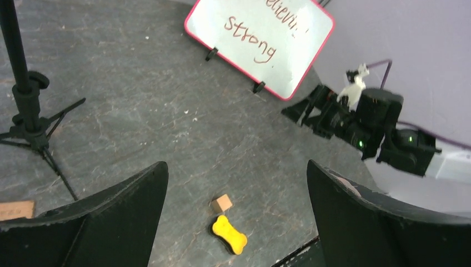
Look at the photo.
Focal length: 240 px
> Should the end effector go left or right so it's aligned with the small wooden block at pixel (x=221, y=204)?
left
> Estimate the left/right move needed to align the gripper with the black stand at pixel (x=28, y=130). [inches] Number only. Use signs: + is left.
9.8
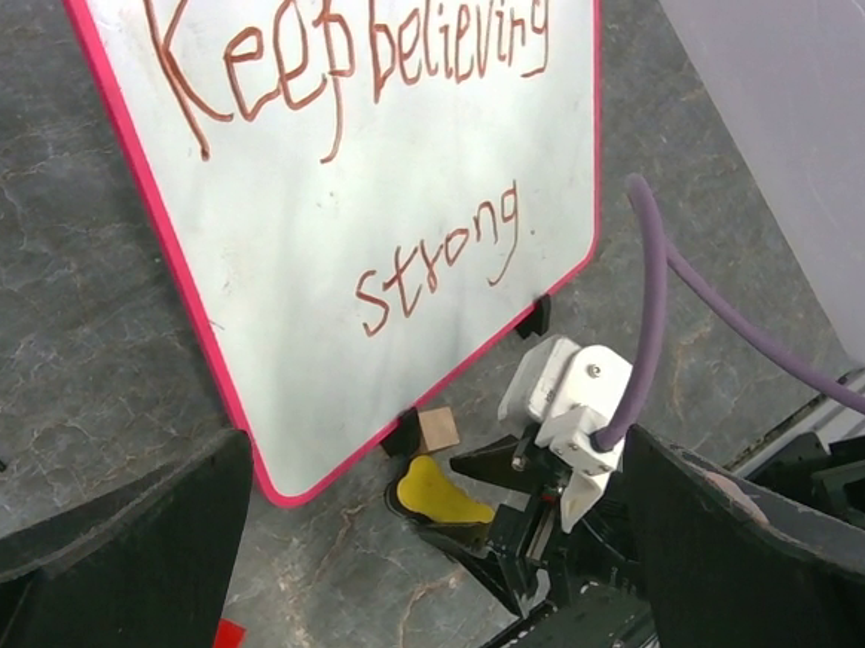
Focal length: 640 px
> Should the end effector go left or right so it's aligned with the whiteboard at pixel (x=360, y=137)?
left
